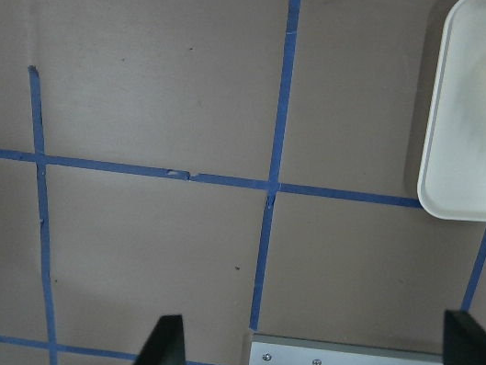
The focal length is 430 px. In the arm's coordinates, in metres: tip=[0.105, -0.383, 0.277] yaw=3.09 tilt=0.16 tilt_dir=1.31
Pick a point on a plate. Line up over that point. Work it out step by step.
Plate: pixel (478, 176)
Where the gripper would land: (300, 150)
Offset right in the image ≈ 0.181 m
Offset up in the image ≈ -0.031 m
Image right, in the arm's axes = (cos(yaw), sin(yaw)) = (cos(3.09), sin(3.09)) = (-0.999, 0.052)
Image up, in the arm's axes = (-sin(yaw), cos(yaw)) = (-0.052, -0.999)
Move = offset right · image right + offset up · image up = 0.181 · (-0.999, 0.052) + (-0.031) · (-0.052, -0.999) = (-0.179, 0.040) m
Goal = tip + move = (0.105, -0.383) + (-0.179, 0.040) = (-0.074, -0.343) m
Length of the move = √((-0.179)² + 0.040²) = 0.183 m
Lined up to begin with (within 0.02 m)? 0.183 ≥ 0.02, so no
